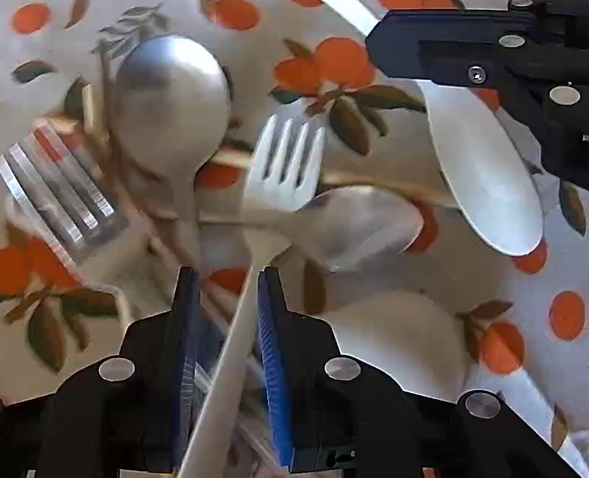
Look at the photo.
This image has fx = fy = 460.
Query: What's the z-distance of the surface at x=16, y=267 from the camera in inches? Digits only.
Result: 5.8
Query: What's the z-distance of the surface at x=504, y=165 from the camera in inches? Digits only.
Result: 5.4
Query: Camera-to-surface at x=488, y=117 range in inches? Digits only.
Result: 5.2
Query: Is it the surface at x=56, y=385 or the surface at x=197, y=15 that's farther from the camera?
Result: surface at x=197, y=15
